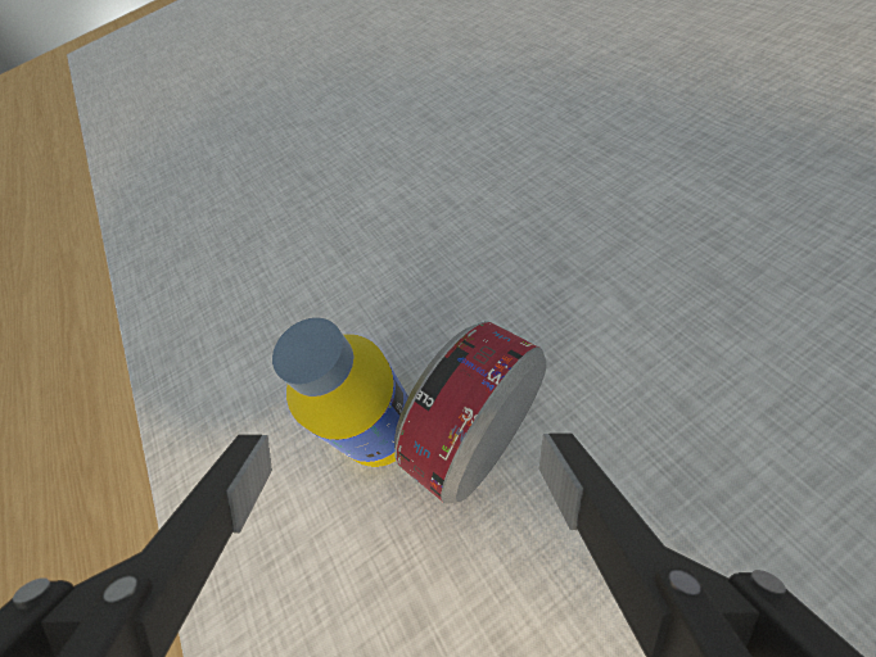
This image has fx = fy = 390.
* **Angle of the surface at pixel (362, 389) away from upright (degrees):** 31
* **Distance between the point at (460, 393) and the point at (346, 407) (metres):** 0.05
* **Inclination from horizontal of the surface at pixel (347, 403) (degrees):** 59
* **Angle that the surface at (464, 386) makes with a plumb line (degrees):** 84
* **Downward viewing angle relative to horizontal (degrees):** 58
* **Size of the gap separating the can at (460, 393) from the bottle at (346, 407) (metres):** 0.01
